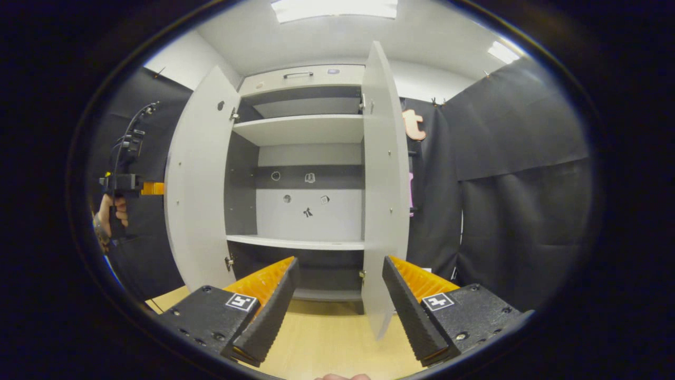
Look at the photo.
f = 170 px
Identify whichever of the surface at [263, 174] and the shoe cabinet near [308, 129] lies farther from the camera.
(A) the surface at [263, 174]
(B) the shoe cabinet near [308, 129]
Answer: (A) the surface at [263, 174]
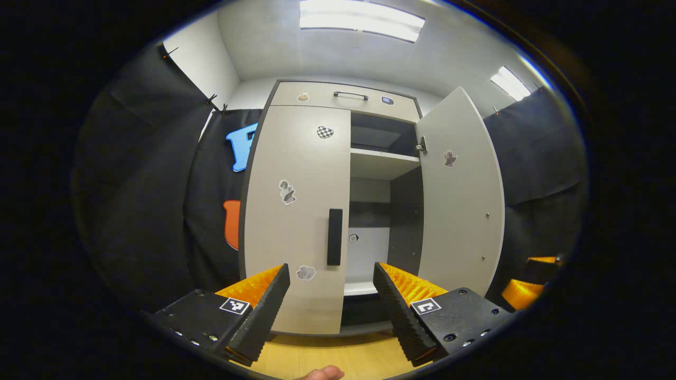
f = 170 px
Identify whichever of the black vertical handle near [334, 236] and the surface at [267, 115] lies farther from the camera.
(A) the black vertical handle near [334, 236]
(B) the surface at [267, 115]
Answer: (B) the surface at [267, 115]
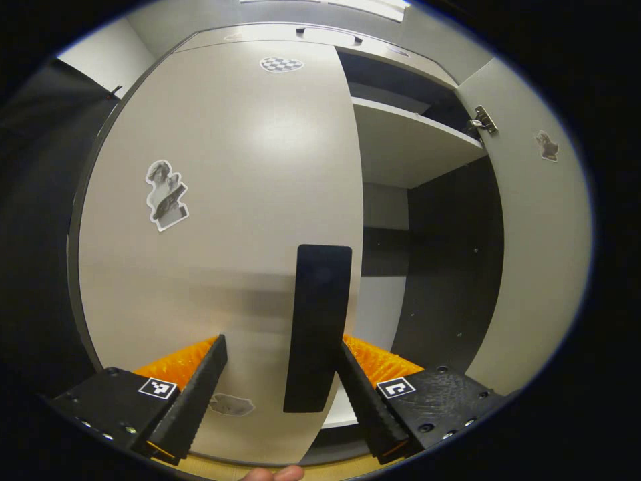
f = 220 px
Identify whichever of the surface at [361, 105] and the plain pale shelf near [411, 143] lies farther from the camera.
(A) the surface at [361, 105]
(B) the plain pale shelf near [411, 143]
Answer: (B) the plain pale shelf near [411, 143]
